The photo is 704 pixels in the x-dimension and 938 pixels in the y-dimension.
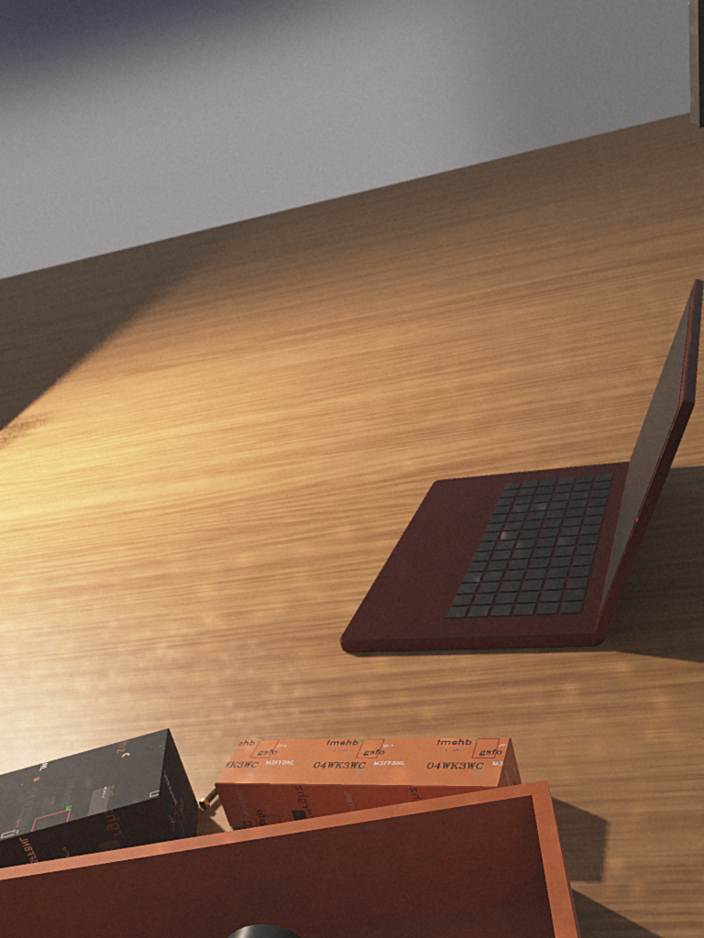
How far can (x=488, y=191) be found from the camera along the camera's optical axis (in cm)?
348.1

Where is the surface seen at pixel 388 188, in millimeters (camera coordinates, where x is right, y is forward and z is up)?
(170, 4556, 1317)

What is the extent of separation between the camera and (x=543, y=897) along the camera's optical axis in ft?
1.727

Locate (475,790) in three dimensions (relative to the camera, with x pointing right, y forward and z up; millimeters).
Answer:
(73, 575, -190)

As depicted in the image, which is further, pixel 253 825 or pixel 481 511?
pixel 481 511

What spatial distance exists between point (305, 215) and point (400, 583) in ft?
12.052

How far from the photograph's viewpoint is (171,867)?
53.4 cm

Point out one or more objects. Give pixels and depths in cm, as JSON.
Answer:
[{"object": "laptop", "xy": [530, 540], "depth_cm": 89.7}]

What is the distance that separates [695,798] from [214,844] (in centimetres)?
28.1

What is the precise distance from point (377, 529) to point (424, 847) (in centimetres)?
53.6

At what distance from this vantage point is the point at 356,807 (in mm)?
610

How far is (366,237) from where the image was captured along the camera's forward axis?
124.92 inches

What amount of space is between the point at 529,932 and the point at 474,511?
51.9 centimetres

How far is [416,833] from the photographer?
0.515 metres

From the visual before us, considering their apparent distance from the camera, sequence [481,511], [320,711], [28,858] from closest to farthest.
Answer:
[28,858], [320,711], [481,511]

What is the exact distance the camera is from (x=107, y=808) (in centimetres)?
59.2

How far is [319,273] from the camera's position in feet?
8.968

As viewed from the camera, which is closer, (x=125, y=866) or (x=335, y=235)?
(x=125, y=866)
